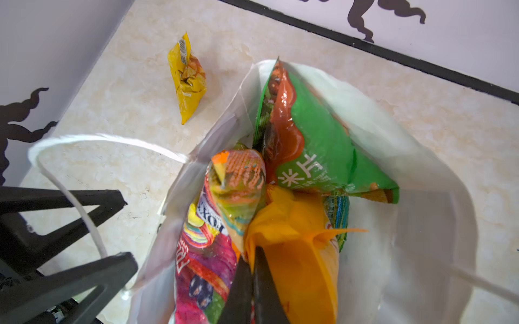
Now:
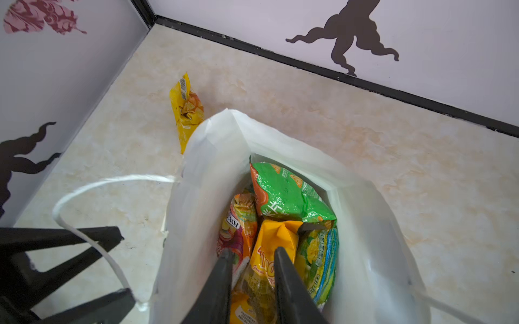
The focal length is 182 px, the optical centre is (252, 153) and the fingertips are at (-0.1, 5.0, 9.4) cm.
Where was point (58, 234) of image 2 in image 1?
[51, 195]
